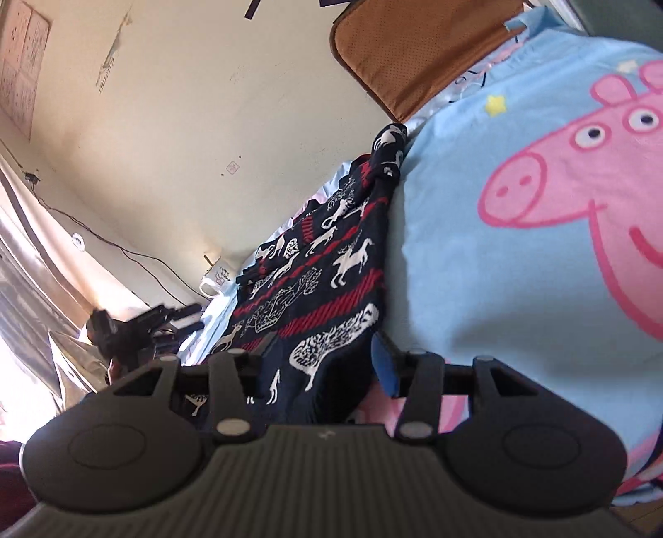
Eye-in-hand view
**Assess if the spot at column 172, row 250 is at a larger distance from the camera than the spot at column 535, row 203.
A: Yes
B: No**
A

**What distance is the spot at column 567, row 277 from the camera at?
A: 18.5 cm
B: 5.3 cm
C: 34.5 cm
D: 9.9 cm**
D

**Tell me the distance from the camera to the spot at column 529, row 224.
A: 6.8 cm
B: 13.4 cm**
B

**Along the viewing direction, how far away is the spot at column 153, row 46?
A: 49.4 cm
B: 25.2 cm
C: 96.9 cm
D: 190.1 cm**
A

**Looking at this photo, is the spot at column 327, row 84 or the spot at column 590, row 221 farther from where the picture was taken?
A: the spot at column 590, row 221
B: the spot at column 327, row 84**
B

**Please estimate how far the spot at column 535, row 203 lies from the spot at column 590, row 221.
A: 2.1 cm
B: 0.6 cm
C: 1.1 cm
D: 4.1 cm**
D

